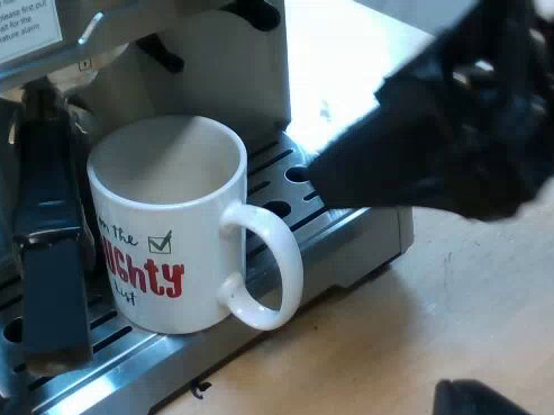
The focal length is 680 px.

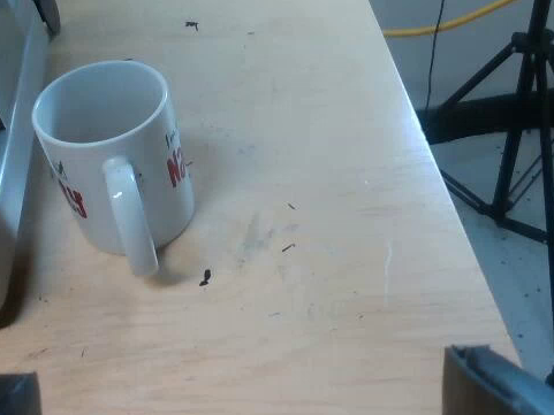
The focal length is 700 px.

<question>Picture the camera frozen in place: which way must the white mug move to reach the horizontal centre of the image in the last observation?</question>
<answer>right</answer>
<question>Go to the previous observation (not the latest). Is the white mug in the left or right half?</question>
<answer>left</answer>
